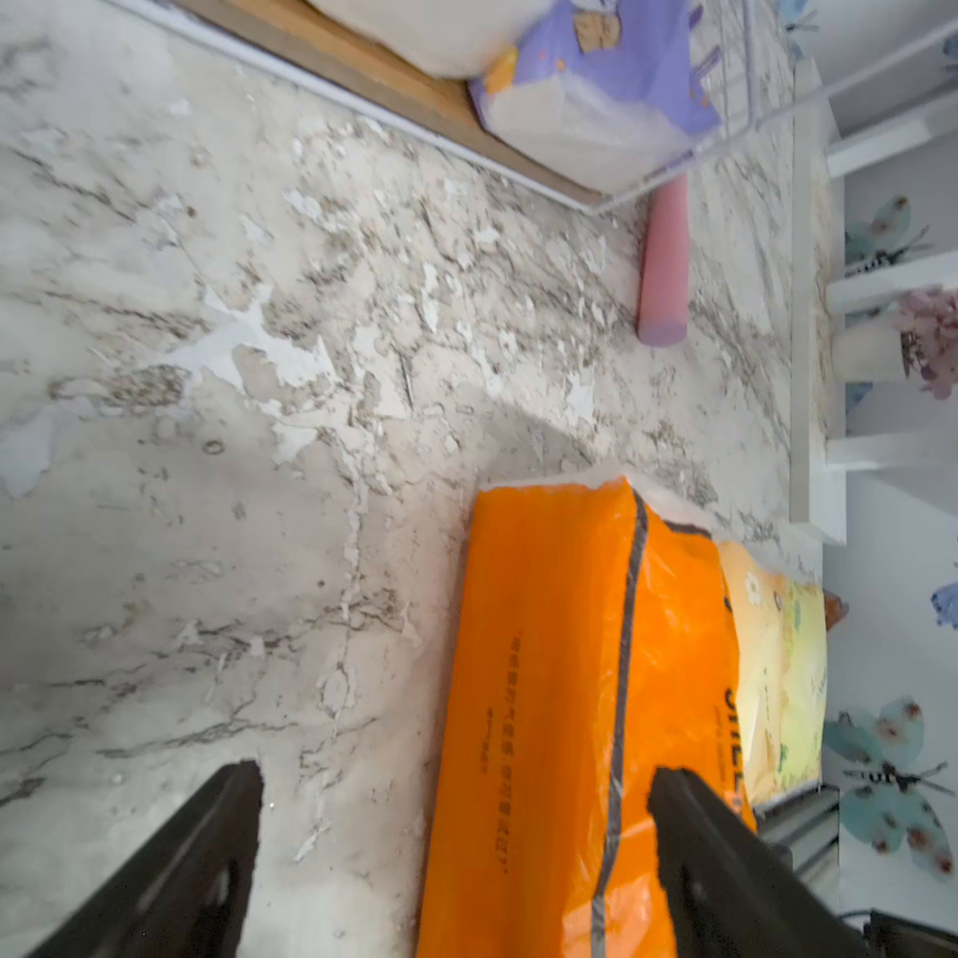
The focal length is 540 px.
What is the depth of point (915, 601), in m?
0.563
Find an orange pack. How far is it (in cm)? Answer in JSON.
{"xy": [599, 656], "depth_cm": 14.3}
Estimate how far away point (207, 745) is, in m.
0.136
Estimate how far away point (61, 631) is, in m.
0.115
